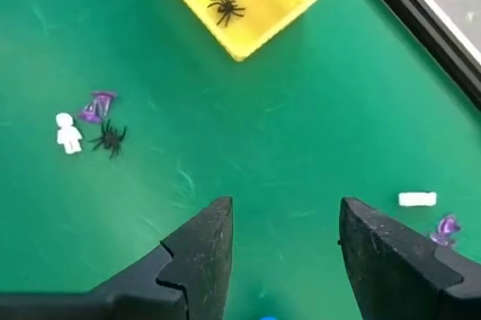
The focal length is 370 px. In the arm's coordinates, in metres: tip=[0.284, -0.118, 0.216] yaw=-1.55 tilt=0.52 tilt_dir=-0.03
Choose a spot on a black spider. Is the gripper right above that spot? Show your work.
Black spider: at (229, 9)
Where the gripper would land: (266, 215)
Error right in the image ≈ -0.034 m
Error up in the image ≈ 0.191 m
Image right, in the arm's axes = (cos(yaw), sin(yaw)) = (cos(-1.55), sin(-1.55)) = (0.021, -1.000)
Image up, in the arm's axes = (-sin(yaw), cos(yaw)) = (1.000, 0.021)
Move = error right * image right + error up * image up = -0.034 * (0.021, -1.000) + 0.191 * (1.000, 0.021) = (0.190, 0.038) m
Goal = tip + move = (0.284, -0.118) + (0.190, 0.038) = (0.474, -0.080) m
Distance to move = sqrt(0.190^2 + 0.038^2) = 0.194 m
Lined up (within 0.02 m)? 0.194 >= 0.02, so no
